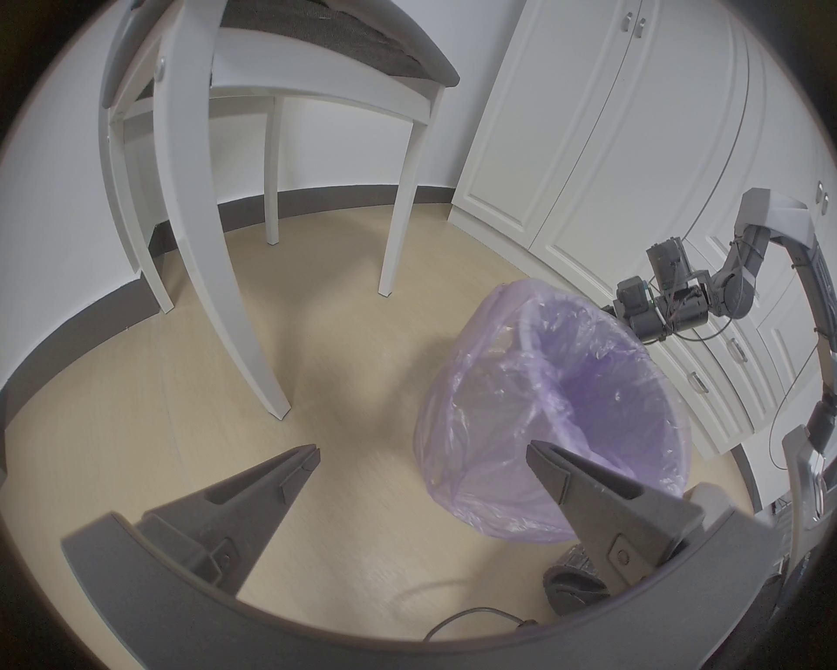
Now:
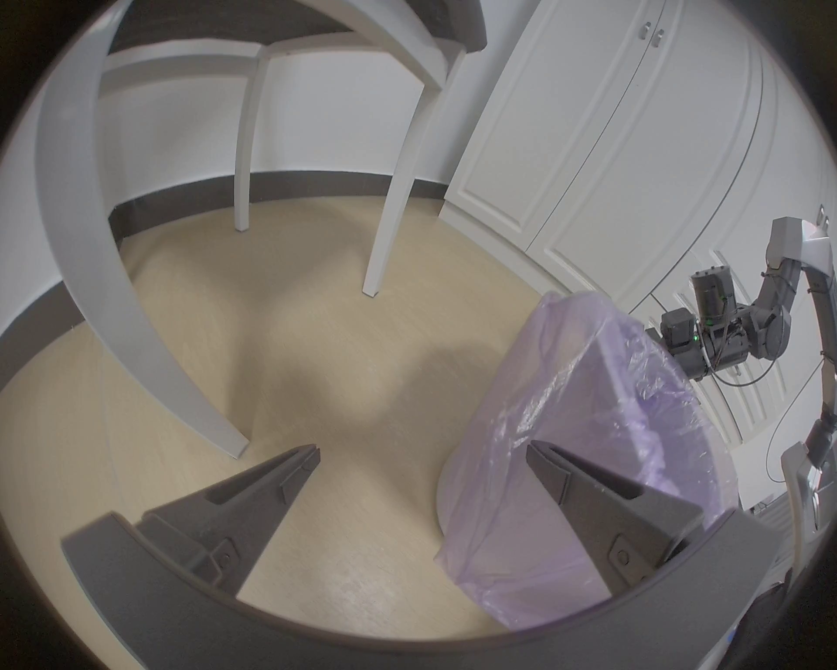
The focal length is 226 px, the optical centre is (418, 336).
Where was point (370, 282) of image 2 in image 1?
[384, 284]
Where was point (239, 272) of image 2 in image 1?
[275, 279]
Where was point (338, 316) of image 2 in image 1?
[358, 312]
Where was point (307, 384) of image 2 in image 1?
[335, 365]
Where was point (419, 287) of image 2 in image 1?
[428, 286]
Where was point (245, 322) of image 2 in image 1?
[284, 319]
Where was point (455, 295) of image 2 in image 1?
[460, 292]
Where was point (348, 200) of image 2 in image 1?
[364, 211]
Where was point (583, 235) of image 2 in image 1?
[581, 230]
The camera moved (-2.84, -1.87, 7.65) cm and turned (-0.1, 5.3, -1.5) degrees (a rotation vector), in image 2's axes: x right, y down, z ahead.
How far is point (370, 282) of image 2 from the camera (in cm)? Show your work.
Same point in image 1: (384, 284)
Lens distortion: small
Without the rotation = (384, 284) rotated by (0.1, -5.3, 1.5) degrees = (364, 281)
Shift in x = 364 - 370 = -6 px, too small to triangulate
Depth ≈ 40.7 cm
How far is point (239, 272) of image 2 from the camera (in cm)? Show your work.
Same point in image 1: (275, 279)
Lens distortion: too large to triangulate
Depth ≈ 34.7 cm
